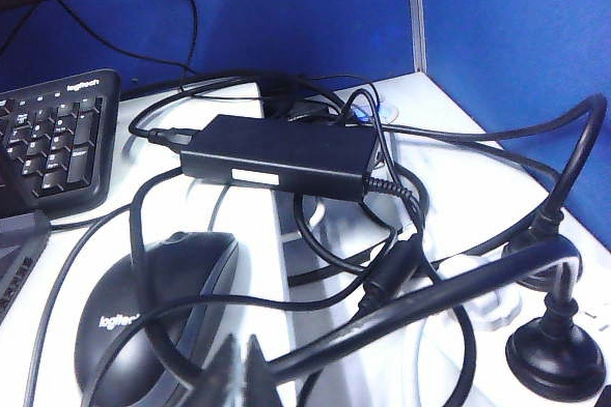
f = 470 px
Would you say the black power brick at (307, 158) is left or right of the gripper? Right for the black power brick at (307, 158).
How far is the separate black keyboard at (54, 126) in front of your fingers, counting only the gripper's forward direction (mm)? 279 millimetres in the pointing direction.
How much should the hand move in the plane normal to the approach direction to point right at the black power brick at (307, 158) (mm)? The sideways and vertical offset from the gripper's axis to the black power brick at (307, 158) is 20 millimetres to the right and 83 millimetres down.
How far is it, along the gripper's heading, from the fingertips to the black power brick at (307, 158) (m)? 0.205 metres.
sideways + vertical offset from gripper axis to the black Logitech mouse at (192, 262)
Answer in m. Aligning the claw with the black Logitech mouse at (192, 262) in the gripper's frame takes 0.037 metres to the left and 0.078 metres down.
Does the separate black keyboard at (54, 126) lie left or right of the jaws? Hmm, left.
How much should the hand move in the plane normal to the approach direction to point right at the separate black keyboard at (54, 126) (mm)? You'd move 186 millimetres to the left and 101 millimetres down.
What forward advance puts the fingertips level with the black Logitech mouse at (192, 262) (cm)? Around 10.2 centimetres forward.
